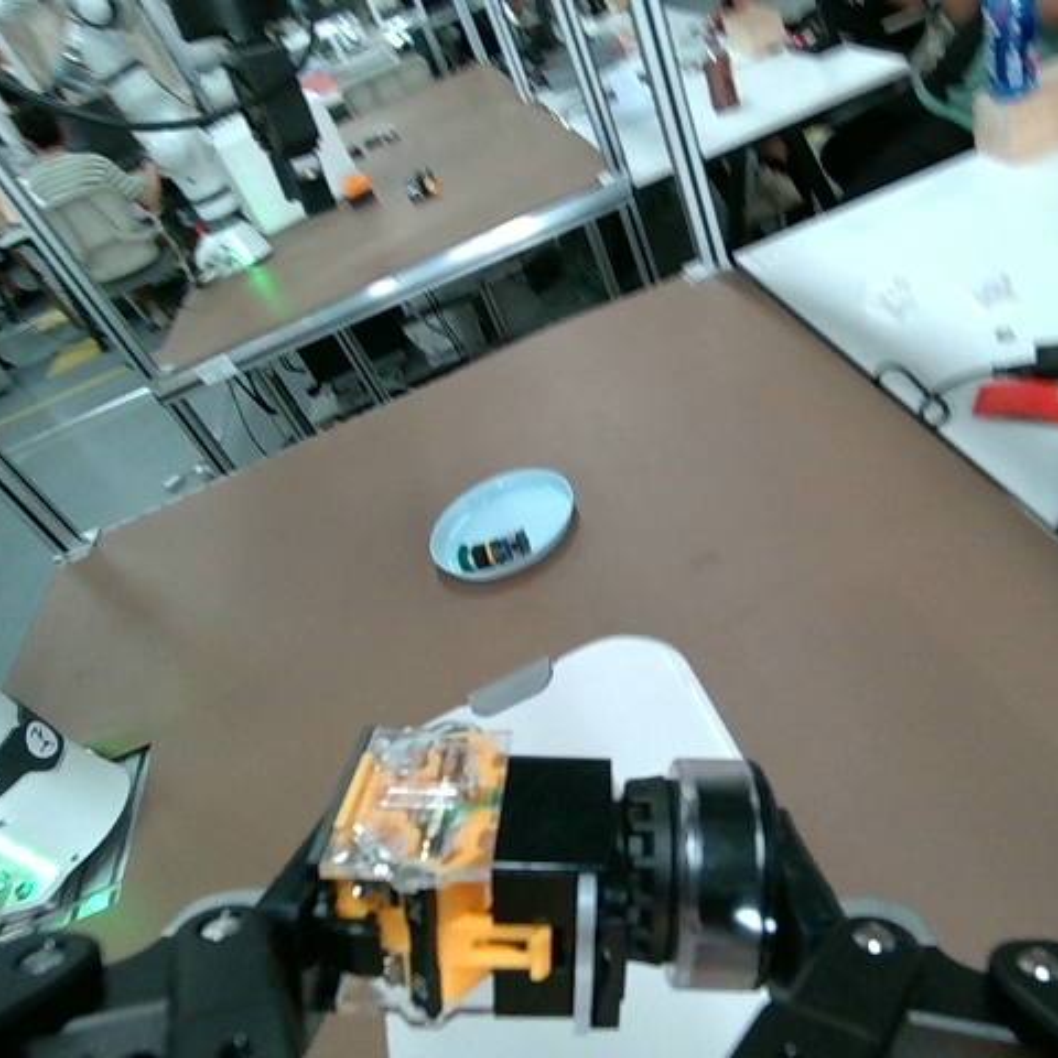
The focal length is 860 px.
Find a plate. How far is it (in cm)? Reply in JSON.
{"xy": [514, 512], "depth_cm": 105.6}
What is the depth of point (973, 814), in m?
0.609
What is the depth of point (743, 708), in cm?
74.3
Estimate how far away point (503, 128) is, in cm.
279.3
